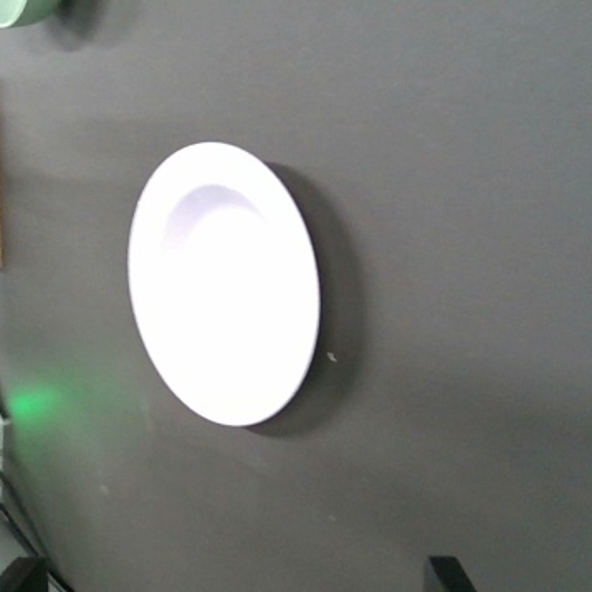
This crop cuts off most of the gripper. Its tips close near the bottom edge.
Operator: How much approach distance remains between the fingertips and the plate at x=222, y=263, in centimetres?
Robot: 37.2 cm
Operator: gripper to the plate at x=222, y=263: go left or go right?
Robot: left
